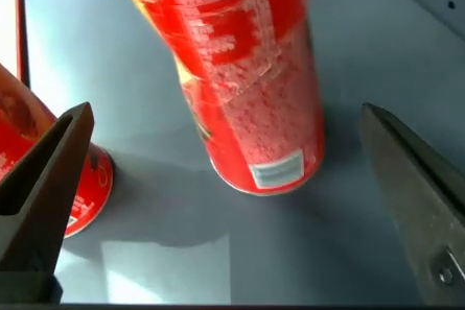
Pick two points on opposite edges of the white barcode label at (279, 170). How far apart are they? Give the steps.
Physical size ≈ 2.4 cm
Edges: (254, 179), (303, 163)
Size in pixels = √((303 - 254)² + (179 - 163)²) = 52 px
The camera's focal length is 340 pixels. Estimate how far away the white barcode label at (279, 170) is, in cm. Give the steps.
Depth = focal length · physical size / size in pixels = 340 · 2.4 / 52 = 15.7 cm
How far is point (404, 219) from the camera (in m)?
0.093
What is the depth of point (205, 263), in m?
0.184
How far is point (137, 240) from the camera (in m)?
0.200
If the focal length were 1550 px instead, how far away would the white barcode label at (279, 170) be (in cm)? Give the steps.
Depth = focal length · physical size / size in pixels = 1550 · 2.4 / 52 = 71.5 cm
